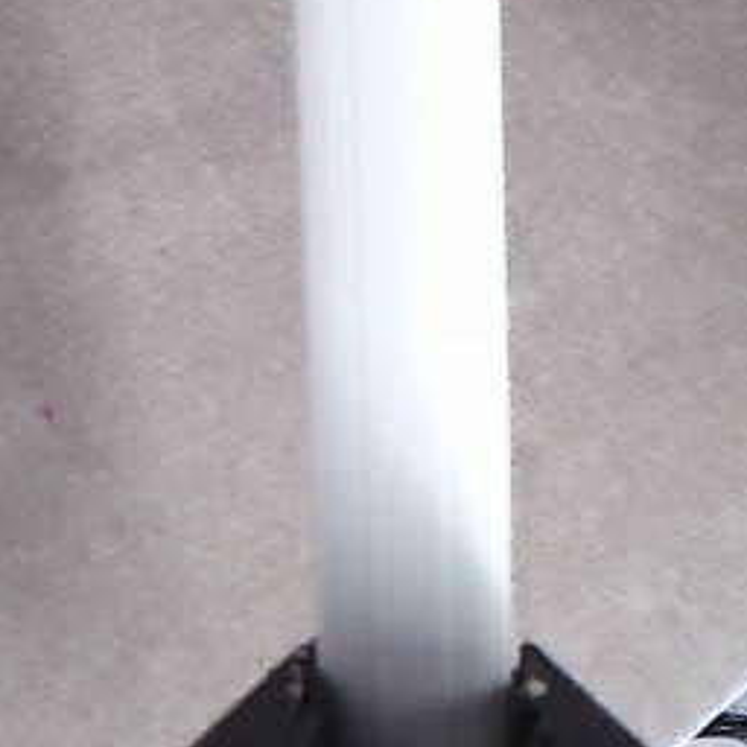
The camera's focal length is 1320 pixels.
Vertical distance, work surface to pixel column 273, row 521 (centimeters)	0
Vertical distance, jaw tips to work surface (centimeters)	17
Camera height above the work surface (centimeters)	29
